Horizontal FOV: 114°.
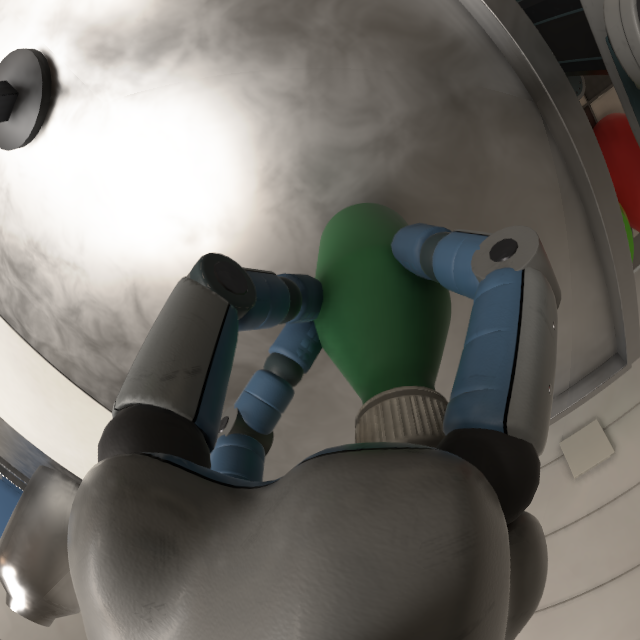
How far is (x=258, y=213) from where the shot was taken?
0.27 m

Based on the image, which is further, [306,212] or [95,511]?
[306,212]

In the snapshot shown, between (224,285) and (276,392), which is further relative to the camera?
(276,392)

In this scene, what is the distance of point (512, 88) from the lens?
0.19m

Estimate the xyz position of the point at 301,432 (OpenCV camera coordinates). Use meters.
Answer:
(-0.026, 0.161, 0.440)

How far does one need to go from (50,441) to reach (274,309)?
2.852 feet

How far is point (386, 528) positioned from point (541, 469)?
1520 mm

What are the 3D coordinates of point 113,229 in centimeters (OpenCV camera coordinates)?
(-21.4, -9.4, 27.6)

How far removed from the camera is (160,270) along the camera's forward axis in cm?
30.2

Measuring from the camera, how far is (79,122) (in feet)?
0.69

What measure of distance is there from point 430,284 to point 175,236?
0.817 feet

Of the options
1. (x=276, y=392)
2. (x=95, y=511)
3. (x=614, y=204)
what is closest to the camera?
(x=95, y=511)

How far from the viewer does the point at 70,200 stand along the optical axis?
255mm

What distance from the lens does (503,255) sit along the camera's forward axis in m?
0.07

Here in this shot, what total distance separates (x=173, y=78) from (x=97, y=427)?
1.913 feet

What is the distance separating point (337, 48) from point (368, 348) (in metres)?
0.23

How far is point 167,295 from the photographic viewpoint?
0.32 m

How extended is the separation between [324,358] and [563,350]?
0.32m

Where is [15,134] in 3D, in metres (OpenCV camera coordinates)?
(-0.325, -0.198, 0.189)

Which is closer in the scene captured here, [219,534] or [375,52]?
[219,534]

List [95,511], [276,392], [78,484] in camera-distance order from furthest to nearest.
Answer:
[78,484]
[276,392]
[95,511]

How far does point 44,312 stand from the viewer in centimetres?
34.2

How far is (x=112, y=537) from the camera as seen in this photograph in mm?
28
